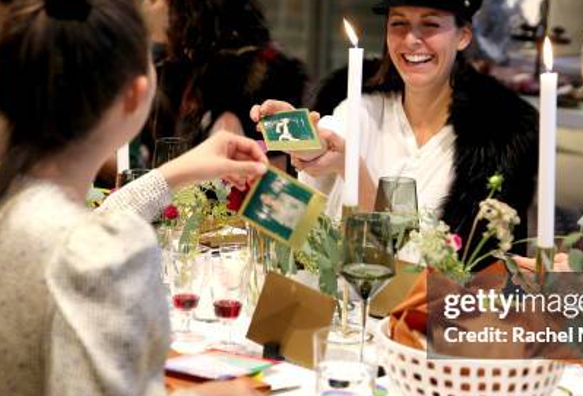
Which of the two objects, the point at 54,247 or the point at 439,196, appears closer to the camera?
the point at 54,247

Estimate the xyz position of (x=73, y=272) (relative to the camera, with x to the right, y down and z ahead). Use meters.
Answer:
(-0.25, 0.09, 1.36)

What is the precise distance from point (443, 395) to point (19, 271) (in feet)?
2.01

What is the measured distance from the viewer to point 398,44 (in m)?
2.97

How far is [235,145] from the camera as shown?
2.00m

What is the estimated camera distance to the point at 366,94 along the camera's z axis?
321cm

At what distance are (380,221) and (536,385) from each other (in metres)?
0.37

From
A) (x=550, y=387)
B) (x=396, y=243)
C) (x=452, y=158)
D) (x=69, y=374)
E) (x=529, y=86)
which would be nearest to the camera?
(x=69, y=374)

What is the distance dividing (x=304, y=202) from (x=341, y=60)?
6.31 m

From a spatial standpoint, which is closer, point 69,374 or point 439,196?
point 69,374

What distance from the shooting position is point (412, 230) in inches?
80.4

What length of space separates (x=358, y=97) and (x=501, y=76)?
10.6 ft

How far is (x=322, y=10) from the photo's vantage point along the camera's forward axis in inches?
309

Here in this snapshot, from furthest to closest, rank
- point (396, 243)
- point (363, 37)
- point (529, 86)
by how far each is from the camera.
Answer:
1. point (363, 37)
2. point (529, 86)
3. point (396, 243)

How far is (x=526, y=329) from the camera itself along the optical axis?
169cm

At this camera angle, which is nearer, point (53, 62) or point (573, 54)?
point (53, 62)

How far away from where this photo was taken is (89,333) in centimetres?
135

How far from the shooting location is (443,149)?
3.03m

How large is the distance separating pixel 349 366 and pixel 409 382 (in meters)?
0.09

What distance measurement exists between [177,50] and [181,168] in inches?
76.8

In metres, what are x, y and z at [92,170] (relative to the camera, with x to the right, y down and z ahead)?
(-0.26, -0.04, 1.54)

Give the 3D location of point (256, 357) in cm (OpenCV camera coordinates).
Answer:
(-6, 27, 196)

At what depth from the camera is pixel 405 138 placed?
3109mm
